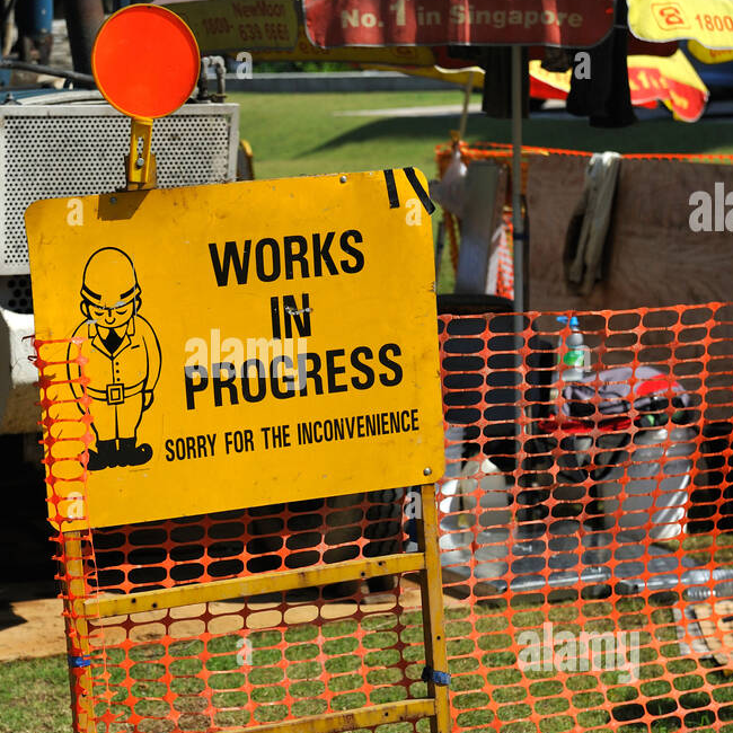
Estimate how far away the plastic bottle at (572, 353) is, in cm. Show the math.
Opposite edges: (573, 316), (577, 381)
Physical size: about 30.4 cm
Size in the image = sqrt((577 - 573)^2 + (381 - 316)^2) = 65 px
Focal length: about 1700 px
Distance = focal length * physical size / size in the image = 1700 * 30.4 / 65 = 795.1 cm
